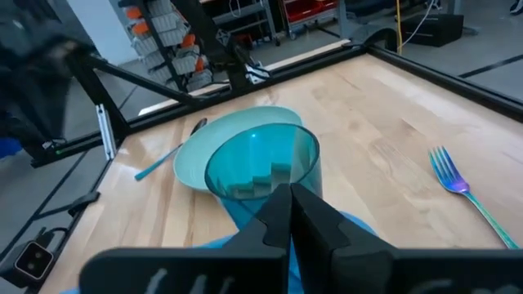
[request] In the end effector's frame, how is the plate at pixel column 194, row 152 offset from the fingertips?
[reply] left: 5.5 inches / down: 5.0 inches / forward: 14.4 inches
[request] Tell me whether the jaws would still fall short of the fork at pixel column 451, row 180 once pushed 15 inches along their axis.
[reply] no
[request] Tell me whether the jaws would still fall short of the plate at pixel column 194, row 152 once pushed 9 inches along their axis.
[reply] yes
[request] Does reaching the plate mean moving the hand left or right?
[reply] left
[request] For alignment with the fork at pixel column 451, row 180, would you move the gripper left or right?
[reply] right
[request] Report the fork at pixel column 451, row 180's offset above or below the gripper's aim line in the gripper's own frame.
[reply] down: 3.6 inches
